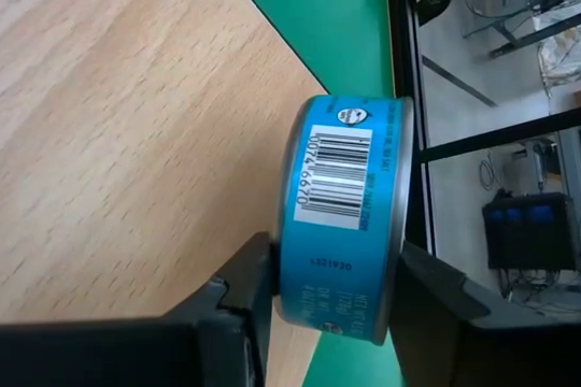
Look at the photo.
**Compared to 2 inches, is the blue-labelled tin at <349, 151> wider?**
No.

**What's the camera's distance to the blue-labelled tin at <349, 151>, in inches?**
3.7

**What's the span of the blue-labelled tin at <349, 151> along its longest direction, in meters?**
0.068

